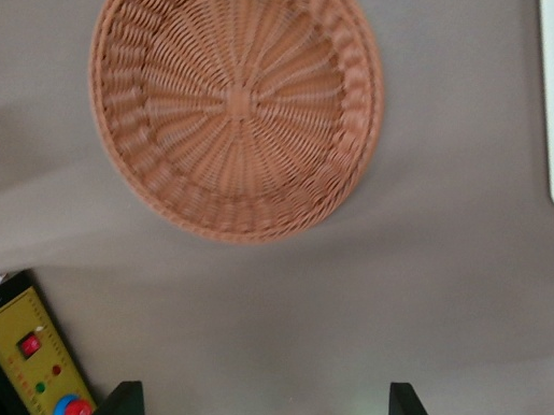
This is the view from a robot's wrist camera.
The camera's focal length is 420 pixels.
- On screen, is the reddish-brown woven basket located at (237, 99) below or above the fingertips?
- Above
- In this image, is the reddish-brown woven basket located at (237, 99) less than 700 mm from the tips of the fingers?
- Yes
